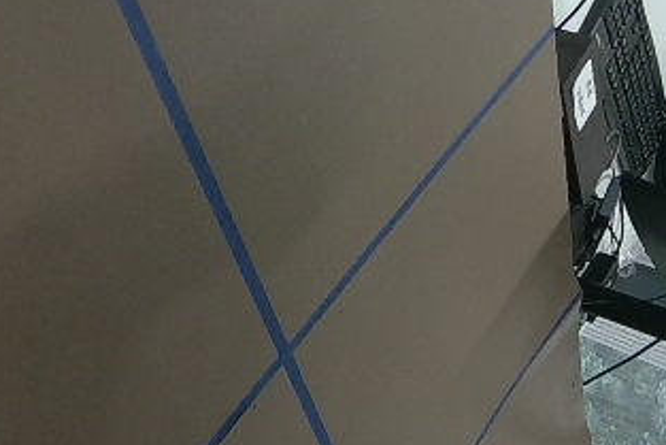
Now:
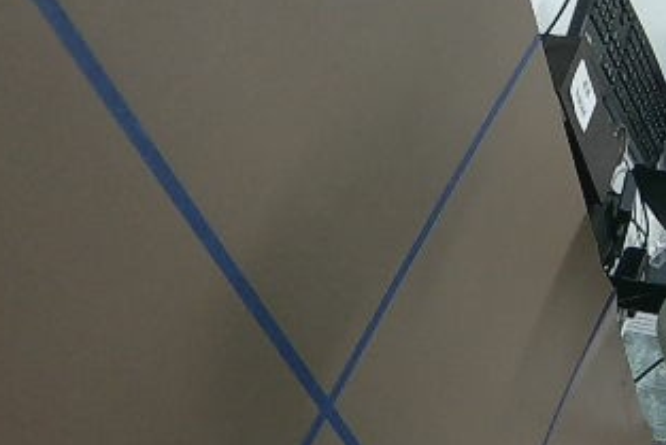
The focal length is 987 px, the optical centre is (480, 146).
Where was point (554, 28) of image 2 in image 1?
[567, 24]
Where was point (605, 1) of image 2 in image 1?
[620, 6]
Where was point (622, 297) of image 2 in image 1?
[586, 299]
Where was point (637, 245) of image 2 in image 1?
[608, 252]
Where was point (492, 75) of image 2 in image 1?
[500, 58]
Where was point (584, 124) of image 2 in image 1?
[580, 123]
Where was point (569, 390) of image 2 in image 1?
[520, 380]
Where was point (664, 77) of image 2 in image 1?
[664, 92]
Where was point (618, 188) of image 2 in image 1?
[600, 192]
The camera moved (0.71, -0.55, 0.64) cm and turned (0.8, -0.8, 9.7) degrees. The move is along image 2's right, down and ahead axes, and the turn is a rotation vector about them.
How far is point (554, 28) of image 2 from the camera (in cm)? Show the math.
Match in image 1: (567, 24)
Lens distortion: small
With the camera's turn undone = (567, 24) rotated by (-0.8, 0.8, -9.7) degrees = (560, 24)
Disparity in x = 560 - 554 = 6 px, too small to triangulate
Depth ≈ 116.9 cm
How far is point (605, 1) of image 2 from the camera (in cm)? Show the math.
Match in image 1: (620, 6)
Lens distortion: small
With the camera's turn undone = (620, 6) rotated by (-0.8, 0.8, -9.7) degrees = (609, -3)
Disparity in x = 609 - 605 = 4 px, too small to triangulate
Depth ≈ 127.8 cm
